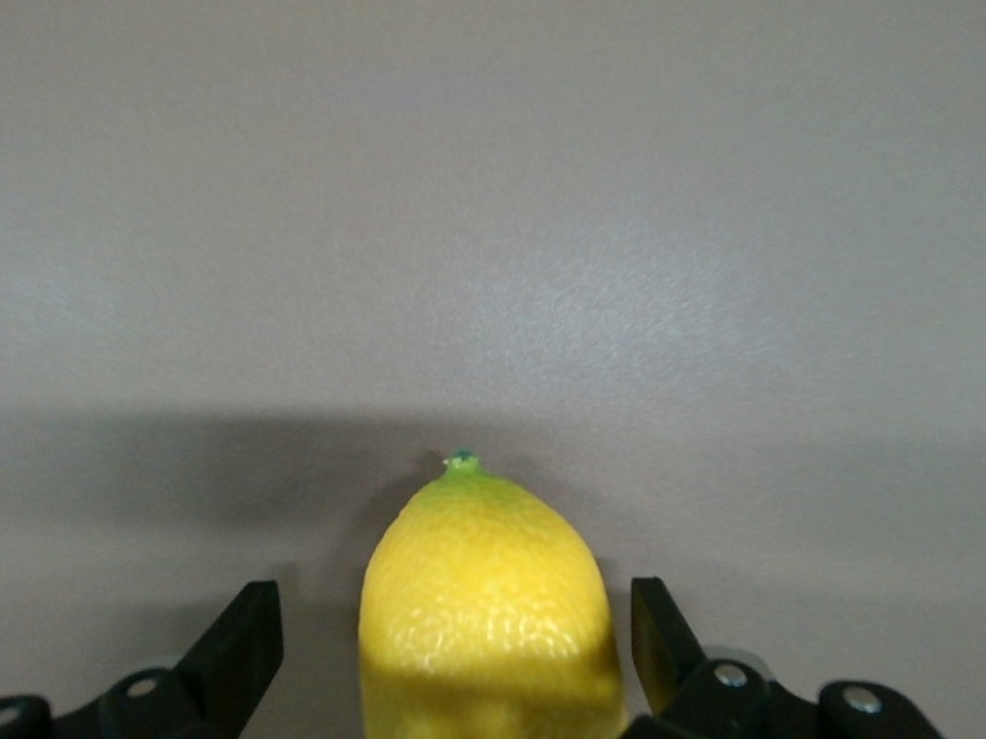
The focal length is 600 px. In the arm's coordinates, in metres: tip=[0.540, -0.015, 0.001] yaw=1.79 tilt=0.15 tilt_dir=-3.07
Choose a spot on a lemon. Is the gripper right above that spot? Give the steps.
Lemon: pixel (487, 639)
Where the gripper would land: (457, 588)
Gap right in the image ≈ 0.008 m
Gap up in the image ≈ 0.007 m, after correcting for the viewing angle (in raw pixels, the point is below the landing spot)
Image right, in the arm's axes = (cos(yaw), sin(yaw)) = (cos(1.79), sin(1.79)) = (-0.217, 0.976)
Image up, in the arm's axes = (-sin(yaw), cos(yaw)) = (-0.976, -0.217)
Move = gap right × image right + gap up × image up = 0.008 × (-0.217, 0.976) + 0.007 × (-0.976, -0.217) = (-0.009, 0.006) m
Target = tip + move = (0.540, -0.015) + (-0.009, 0.006) = (0.531, -0.009) m
Length of the move = √((-0.009)² + 0.006²) = 0.011 m
Lined up (within 0.02 m)? 0.011 < 0.02, so yes
